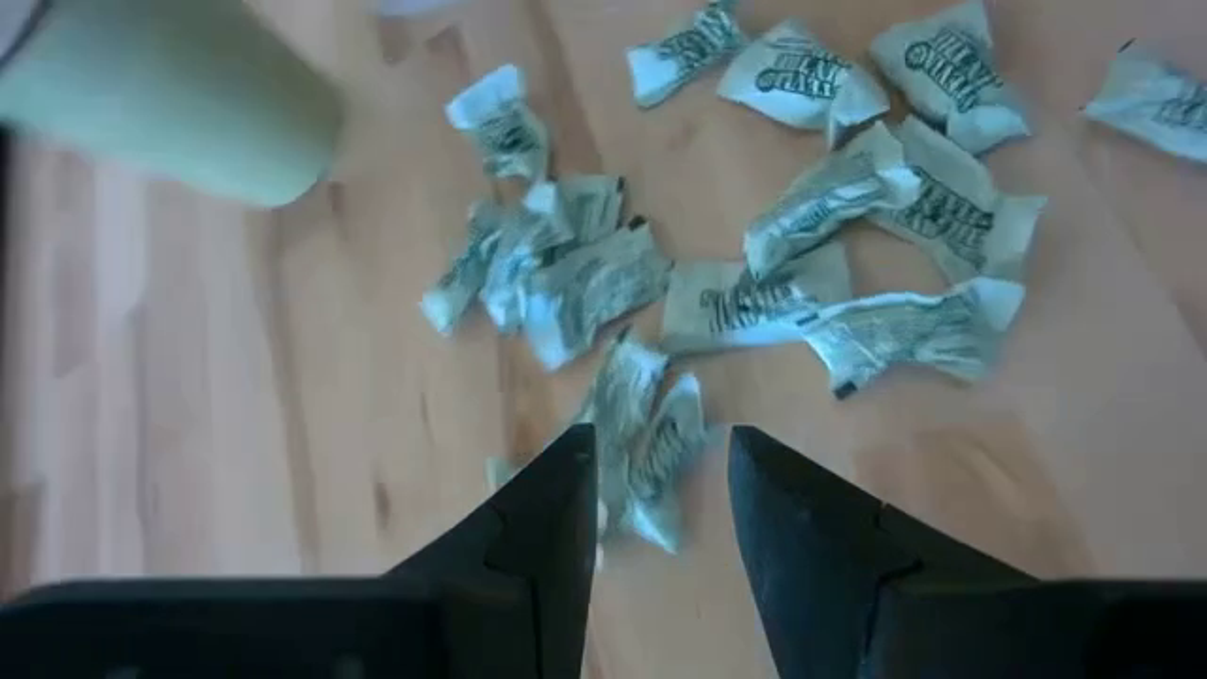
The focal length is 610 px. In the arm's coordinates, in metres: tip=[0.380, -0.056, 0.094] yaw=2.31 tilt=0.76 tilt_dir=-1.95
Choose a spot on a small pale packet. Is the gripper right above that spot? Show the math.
Small pale packet: pixel (789, 78)
Where the gripper would land: (754, 489)
Error right in the image: about 0.025 m
Error up in the image: about 0.127 m
Image right, in the arm's axes = (cos(yaw), sin(yaw)) = (cos(2.31), sin(2.31)) = (-0.674, 0.739)
Image up, in the arm's axes = (-sin(yaw), cos(yaw)) = (-0.739, -0.674)
Move = error right * image right + error up * image up = 0.025 * (-0.674, 0.739) + 0.127 * (-0.739, -0.674) = (-0.111, -0.067) m
New position = tip + move = (0.380, -0.056) + (-0.111, -0.067) = (0.269, -0.123) m
Length of the move = sqrt((-0.111)^2 + (-0.067)^2) = 0.130 m
Lined up (within 0.02 m)? 0.130 >= 0.02, so no
